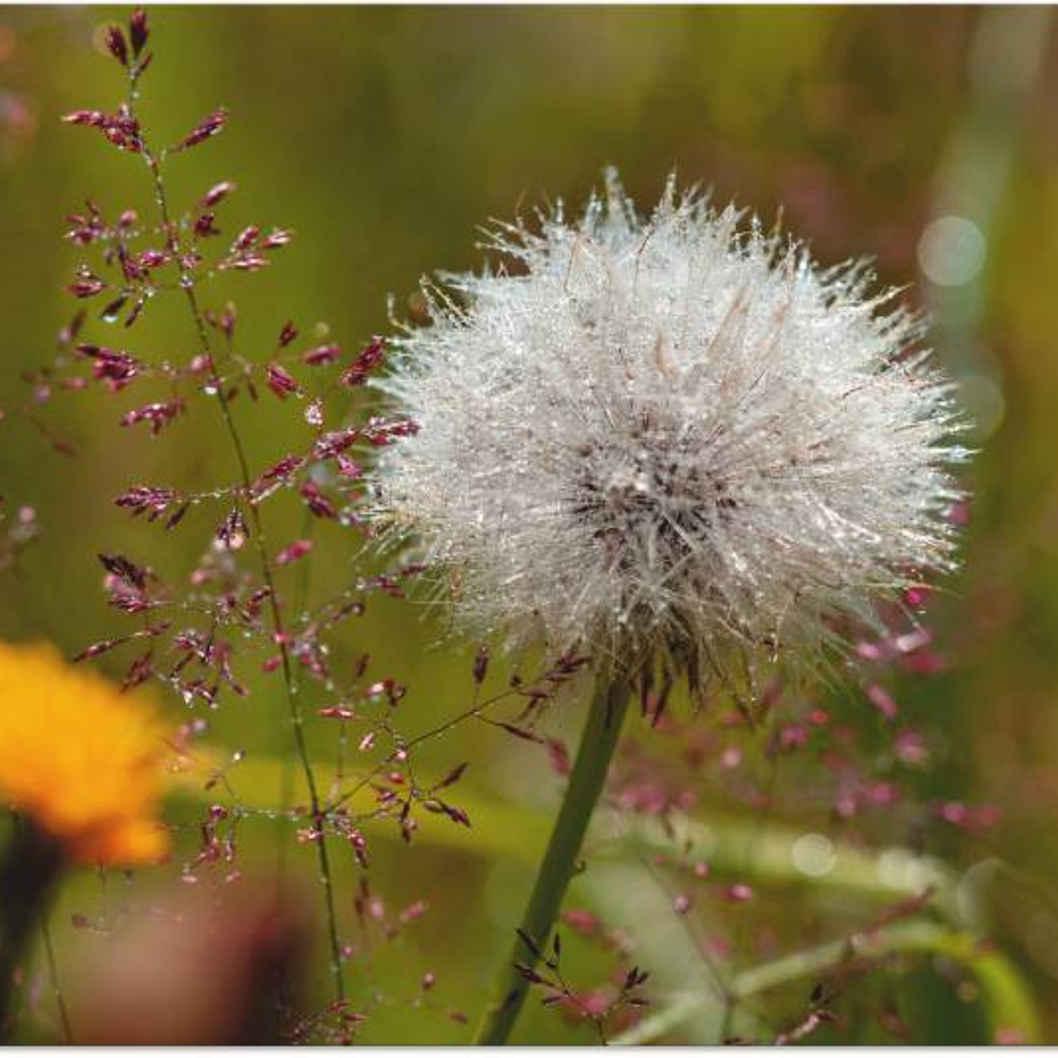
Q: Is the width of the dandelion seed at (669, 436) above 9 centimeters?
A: No.
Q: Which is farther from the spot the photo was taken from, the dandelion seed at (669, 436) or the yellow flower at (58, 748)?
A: yellow flower
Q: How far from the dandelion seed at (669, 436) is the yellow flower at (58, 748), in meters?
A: 0.061
